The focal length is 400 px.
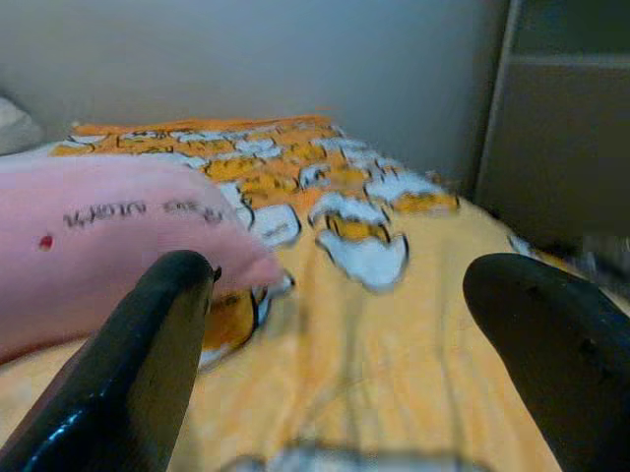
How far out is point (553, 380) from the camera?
75 millimetres

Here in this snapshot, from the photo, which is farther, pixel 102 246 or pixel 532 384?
pixel 102 246

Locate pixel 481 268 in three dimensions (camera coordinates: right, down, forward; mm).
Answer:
(42, 9, 99)

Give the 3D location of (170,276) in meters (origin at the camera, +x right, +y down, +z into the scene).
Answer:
(-0.030, 0.009, 0.084)

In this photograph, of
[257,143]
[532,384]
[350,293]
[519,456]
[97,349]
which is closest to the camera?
[97,349]

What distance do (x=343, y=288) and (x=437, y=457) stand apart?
18.2cm

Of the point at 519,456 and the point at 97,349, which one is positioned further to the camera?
the point at 519,456

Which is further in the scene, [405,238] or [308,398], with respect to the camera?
[405,238]

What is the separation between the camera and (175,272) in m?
0.086

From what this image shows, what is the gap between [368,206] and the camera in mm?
648

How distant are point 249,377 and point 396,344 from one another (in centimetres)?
13.3

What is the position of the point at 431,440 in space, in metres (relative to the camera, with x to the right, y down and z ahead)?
(0.085, 0.151, 0.290)

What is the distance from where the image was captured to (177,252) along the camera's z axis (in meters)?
0.097

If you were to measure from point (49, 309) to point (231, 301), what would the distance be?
0.172 metres

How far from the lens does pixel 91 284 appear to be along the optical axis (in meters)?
0.292

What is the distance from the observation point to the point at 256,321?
40.3cm

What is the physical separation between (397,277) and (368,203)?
23.1cm

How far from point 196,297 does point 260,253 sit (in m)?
0.259

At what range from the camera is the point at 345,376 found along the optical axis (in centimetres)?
32.3

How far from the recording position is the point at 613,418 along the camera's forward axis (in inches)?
2.43

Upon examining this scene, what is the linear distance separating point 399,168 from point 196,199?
1.965 feet

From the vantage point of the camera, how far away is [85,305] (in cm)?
29.6

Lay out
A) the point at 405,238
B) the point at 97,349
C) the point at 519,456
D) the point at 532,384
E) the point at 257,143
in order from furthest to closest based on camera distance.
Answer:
the point at 257,143
the point at 405,238
the point at 519,456
the point at 532,384
the point at 97,349
